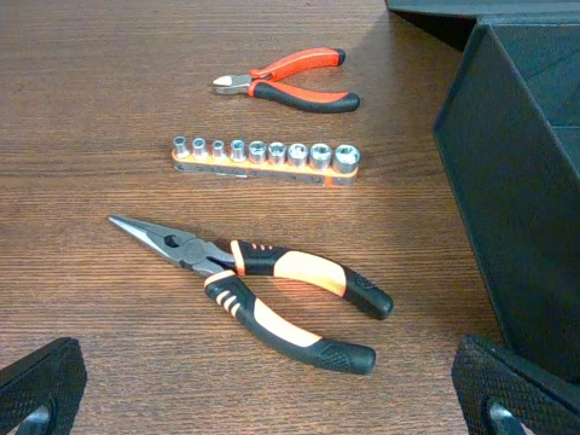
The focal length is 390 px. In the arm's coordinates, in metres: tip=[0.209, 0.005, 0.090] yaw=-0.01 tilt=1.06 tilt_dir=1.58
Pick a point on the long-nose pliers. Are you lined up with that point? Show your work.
Long-nose pliers: pixel (311, 271)
Where the gripper would land if lowered straight down: (272, 418)
Gap right in the picture ~ 0.020 m
Gap up in the picture ~ 0.068 m
Picture right, in the arm's axes = (cos(yaw), sin(yaw)) = (cos(-0.01), sin(-0.01)) = (1.000, -0.010)
Picture up, in the arm's axes = (-sin(yaw), cos(yaw)) = (0.010, 1.000)
Move = gap right * picture right + gap up * picture up = 0.020 * (1.000, -0.010) + 0.068 * (0.010, 1.000) = (0.021, 0.068) m
New position = tip + move = (0.209, 0.005) + (0.021, 0.068) = (0.230, 0.073) m
Distance to move = sqrt(0.021**2 + 0.068**2) = 0.071 m
Lined up (within 0.02 m)? 0.071 >= 0.02, so no
